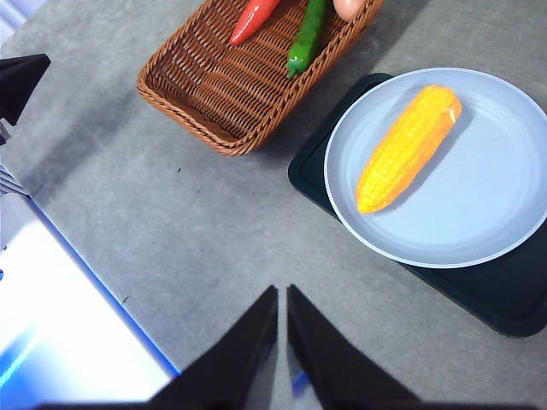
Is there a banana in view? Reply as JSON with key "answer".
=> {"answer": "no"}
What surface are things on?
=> A mottled grey surface
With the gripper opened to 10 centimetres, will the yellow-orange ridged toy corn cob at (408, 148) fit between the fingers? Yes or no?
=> yes
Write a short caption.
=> A toy corn cob lies on a light-blue plate near a brown wicker basket.
